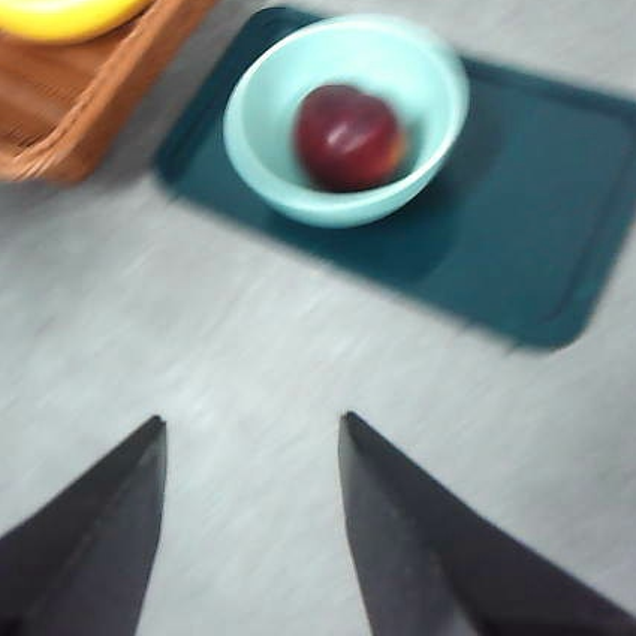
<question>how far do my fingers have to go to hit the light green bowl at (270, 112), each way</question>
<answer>11 millimeters to the right, 18 millimeters up, 295 millimeters forward.</answer>
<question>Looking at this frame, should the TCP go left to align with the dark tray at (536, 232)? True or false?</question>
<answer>False.</answer>
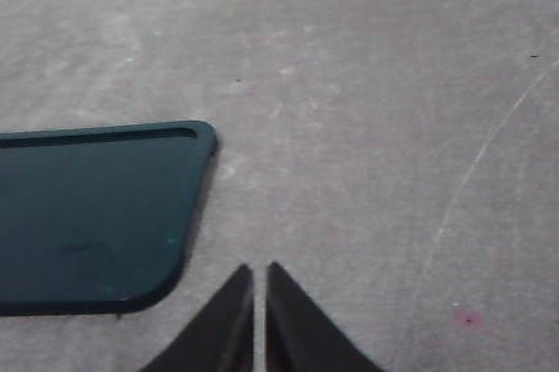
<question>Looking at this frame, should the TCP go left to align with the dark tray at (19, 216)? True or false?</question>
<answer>True.</answer>
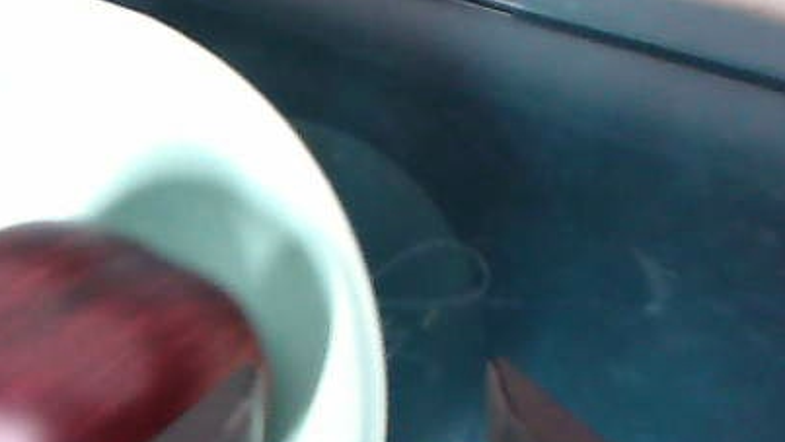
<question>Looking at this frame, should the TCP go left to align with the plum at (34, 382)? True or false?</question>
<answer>True.</answer>
